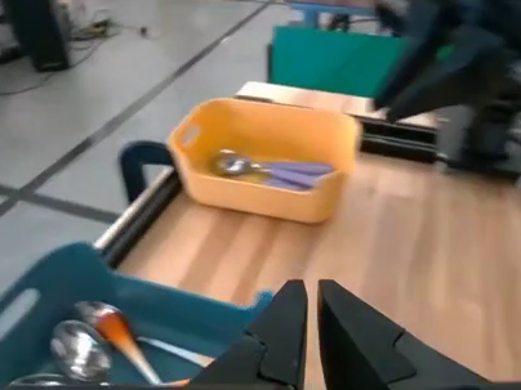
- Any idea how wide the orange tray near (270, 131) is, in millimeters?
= 205
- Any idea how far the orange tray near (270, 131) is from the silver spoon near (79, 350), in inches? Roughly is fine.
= 14
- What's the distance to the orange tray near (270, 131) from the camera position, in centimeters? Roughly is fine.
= 55
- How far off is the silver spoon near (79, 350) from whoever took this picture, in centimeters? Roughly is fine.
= 33
